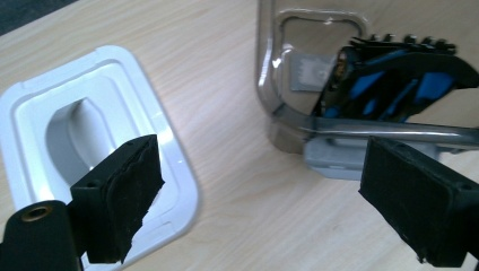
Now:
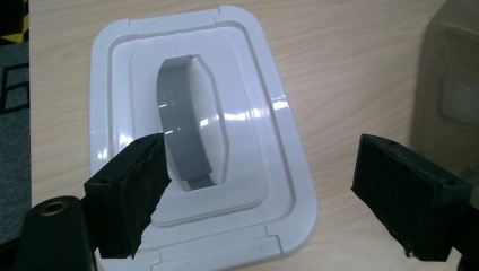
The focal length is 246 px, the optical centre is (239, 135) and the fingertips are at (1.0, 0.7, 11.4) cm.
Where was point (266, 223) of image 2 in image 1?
[161, 214]
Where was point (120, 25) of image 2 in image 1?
[15, 89]
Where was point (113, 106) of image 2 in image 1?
[26, 161]
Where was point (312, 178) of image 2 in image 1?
[191, 171]
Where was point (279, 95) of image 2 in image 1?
[156, 113]
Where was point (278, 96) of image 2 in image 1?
[156, 114]
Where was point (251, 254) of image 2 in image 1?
[154, 241]
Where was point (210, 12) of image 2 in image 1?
[90, 56]
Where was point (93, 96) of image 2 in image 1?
[6, 156]
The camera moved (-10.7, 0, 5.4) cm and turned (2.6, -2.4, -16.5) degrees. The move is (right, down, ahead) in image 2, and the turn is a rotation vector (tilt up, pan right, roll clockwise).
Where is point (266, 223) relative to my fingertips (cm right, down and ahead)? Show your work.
Match in image 1: (161, 214)
Lens distortion: small
Without the rotation = (161, 214) rotated by (-2.6, 2.4, 16.5) degrees = (150, 201)
Parallax in x = 150 - 266 = -116 px
Pixels from centre = 150 - 239 = -89 px
Depth = (focal length × move right - pixels from centre × move ahead) / parallax = (246 × (-10.7) - (-89) × 5.4) / (-116) = (-2632.2 - (-480.6)) / (-116) = -2151.6 / (-116) = 18.5 cm
Right of the camera = (x - centre x) × depth / focal length = (266 - 239) × 18.5 / 246 = 2.0 cm
Down from the camera = (y - centre y) × depth / focal length = (223 - 135) × 18.5 / 246 = 6.6 cm
From the fingertips = (right, down, depth) - fingertips = (2.0, 6.6, 18.5) - (1.0, 0.7, 11.4) = (1.0, 5.9, 7.1) cm
If I closed now, would that point be between the fingertips? no
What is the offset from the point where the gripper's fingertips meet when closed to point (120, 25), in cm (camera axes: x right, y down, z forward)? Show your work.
Match in image 1: (15, 89)
Lens distortion: small
Without the rotation = (15, 89) rotated by (-2.6, 2.4, 16.5) degrees = (55, 44)
Parallax in x = 55 - 120 = -65 px
Pixels from centre = 55 - 239 = -184 px
Depth = (focal length × move right - pixels from centre × move ahead) / parallax = (246 × (-10.7) - (-184) × 5.4) / (-65) = (-2632.2 - (-993.6)) / (-65) = -1638.6 / (-65) = 25.2 cm
Right of the camera ≈ -12.3 cm
Down from the camera ≈ -11.4 cm
From the fingertips = (right, down, depth) - fingertips = (-12.3, -11.4, 25.2) - (1.0, 0.7, 11.4) = (-13.3, -12.1, 13.8) cm
If I closed now, would that point be between the fingertips? no
